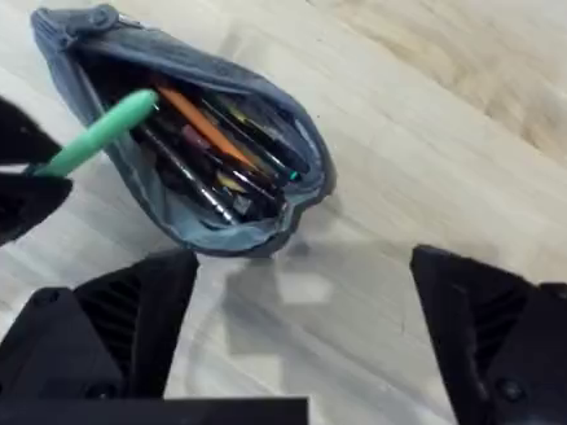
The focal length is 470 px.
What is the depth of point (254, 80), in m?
0.290
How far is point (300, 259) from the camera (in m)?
0.382
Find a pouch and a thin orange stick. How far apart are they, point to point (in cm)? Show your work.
Pouch: at (256, 227), depth ≈ 33.9 cm
Thin orange stick: at (205, 130), depth ≈ 34.3 cm
Gap in the image plane ≈ 8.0 cm
Depth gap = 34.3 − 33.9 = 0.4 cm
Total distance = √(gap in the image plane² + depth gap²) = √(8.0² + 0.4²) = 8.0 cm
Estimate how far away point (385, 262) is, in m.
0.382
